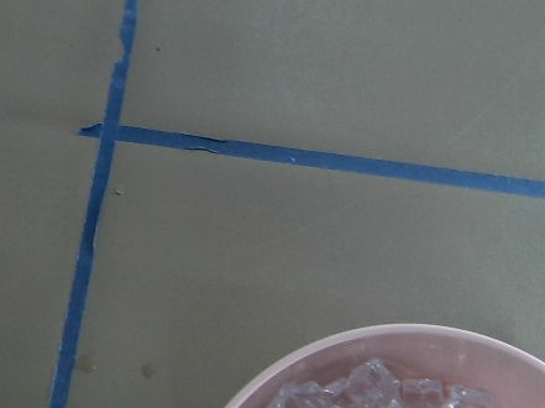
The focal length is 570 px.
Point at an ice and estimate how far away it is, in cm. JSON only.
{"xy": [422, 395], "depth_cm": 28.4}
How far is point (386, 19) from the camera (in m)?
0.364
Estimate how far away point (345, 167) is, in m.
0.348
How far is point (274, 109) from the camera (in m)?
0.355
